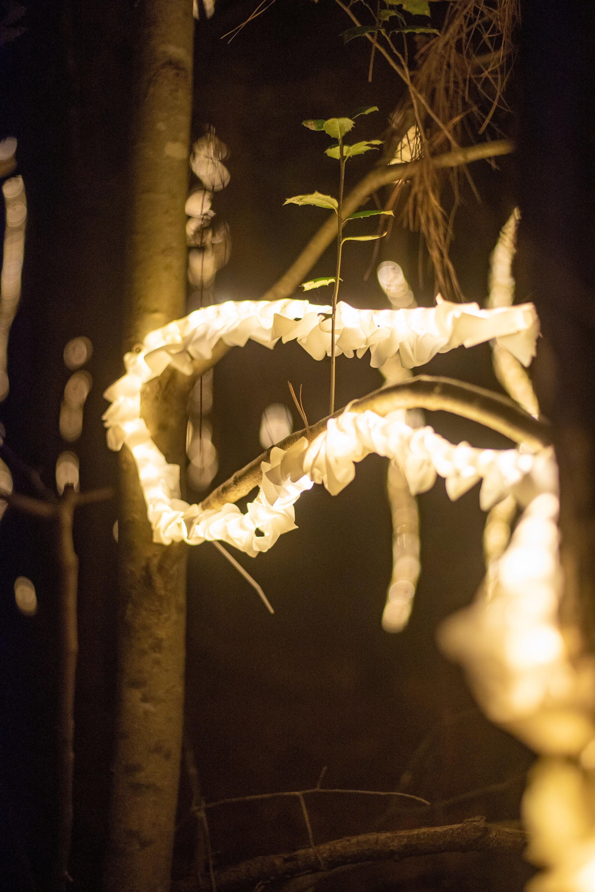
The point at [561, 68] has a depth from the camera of 54 centimetres.
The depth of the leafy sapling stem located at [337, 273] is 101 centimetres.
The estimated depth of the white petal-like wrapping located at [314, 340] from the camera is 100 centimetres.
